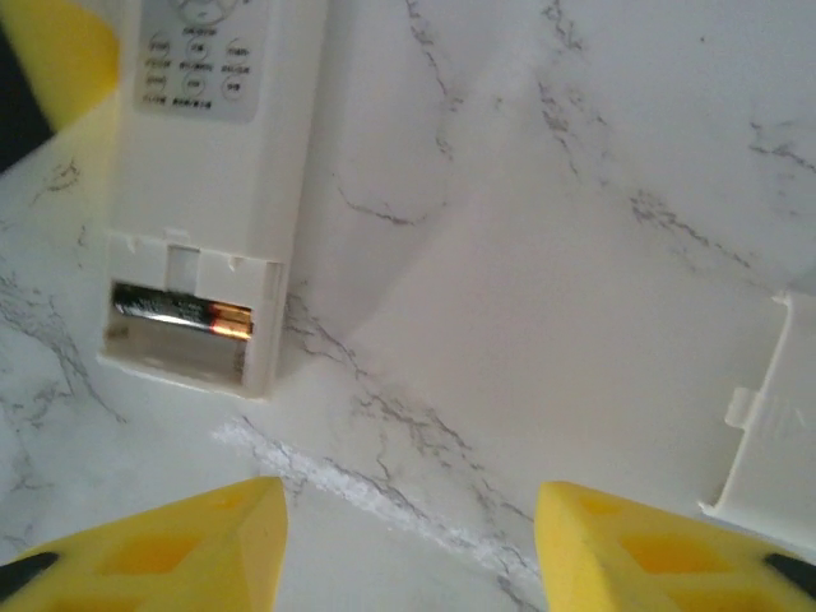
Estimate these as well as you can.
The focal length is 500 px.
Would the white remote control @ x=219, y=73 have a bigger row number than the battery @ x=222, y=319 in an image array where row 0 is the top?
[a] no [b] yes
a
Of the right or left border of the picture, which does the white remote control sit away from?
[a] left [b] right
b
In a list sorted by decreasing x-coordinate, would an object exactly at the image centre come before or after the white remote control?
[a] before [b] after
a
